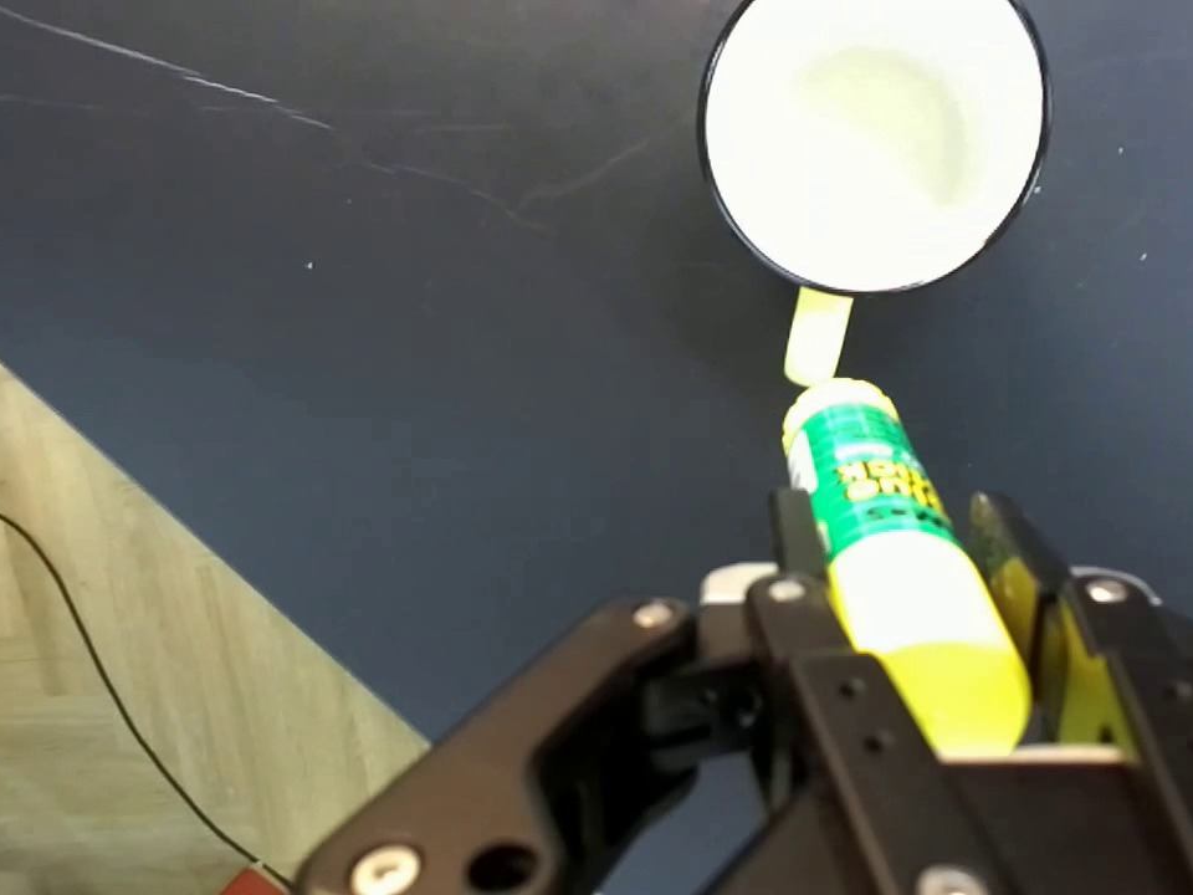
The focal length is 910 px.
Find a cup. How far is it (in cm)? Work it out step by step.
Location: (875, 97)
Edge pixels: (713, 192), (1028, 192)
Span in pixels = 1028 - 713 = 315 px
Real span ≈ 8.6 cm
Distance = focal length × real span / span in pixels = 910 × 8.6 / 315 = 24.8 cm
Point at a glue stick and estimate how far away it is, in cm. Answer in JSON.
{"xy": [909, 592], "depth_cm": 13.7}
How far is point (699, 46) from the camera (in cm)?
33.1
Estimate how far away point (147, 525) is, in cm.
127.1
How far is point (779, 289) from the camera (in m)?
0.347
